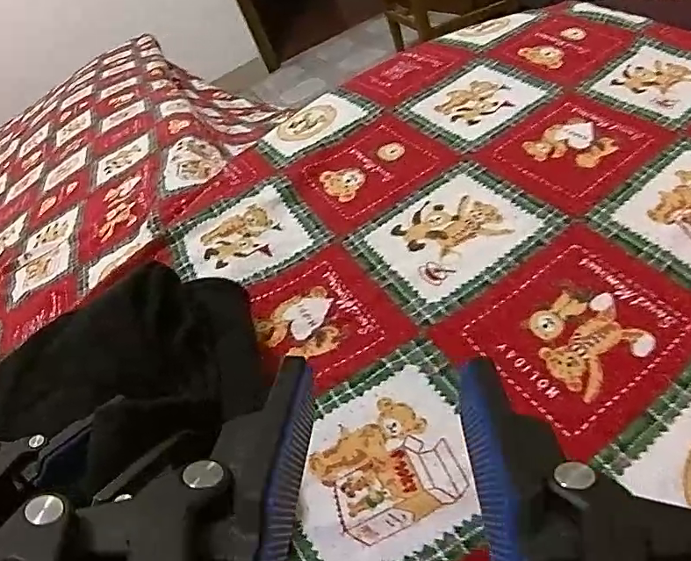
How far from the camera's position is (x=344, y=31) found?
2600 mm

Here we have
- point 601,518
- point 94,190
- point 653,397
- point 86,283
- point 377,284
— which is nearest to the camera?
point 601,518

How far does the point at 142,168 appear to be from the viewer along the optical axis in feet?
1.748

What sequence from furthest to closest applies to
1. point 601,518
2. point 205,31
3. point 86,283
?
point 205,31
point 86,283
point 601,518

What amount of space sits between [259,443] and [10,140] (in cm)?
125.5

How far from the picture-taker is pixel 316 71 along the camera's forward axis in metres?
2.270

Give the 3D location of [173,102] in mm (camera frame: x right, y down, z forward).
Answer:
(-237, -237, 678)

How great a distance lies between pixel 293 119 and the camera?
1.399ft

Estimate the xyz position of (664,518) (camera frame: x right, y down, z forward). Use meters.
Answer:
(0.048, 0.038, 0.067)

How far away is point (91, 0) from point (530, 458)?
245.9cm

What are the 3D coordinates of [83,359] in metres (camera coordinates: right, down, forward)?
(-0.117, 0.037, 0.220)

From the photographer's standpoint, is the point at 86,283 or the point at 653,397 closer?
the point at 653,397

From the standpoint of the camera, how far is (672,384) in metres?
0.167

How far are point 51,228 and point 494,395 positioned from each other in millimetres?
550

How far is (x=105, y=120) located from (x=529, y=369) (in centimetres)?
75.5

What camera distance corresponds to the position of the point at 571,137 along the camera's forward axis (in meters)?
0.293

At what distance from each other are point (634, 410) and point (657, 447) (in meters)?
0.018

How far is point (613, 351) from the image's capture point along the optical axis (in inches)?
7.45

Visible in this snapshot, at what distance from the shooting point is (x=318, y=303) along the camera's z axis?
0.274m

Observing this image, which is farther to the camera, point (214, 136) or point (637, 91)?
point (214, 136)

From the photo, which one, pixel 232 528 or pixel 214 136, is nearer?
pixel 232 528

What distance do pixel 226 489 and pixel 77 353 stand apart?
0.177 metres

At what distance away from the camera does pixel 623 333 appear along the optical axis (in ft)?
0.631
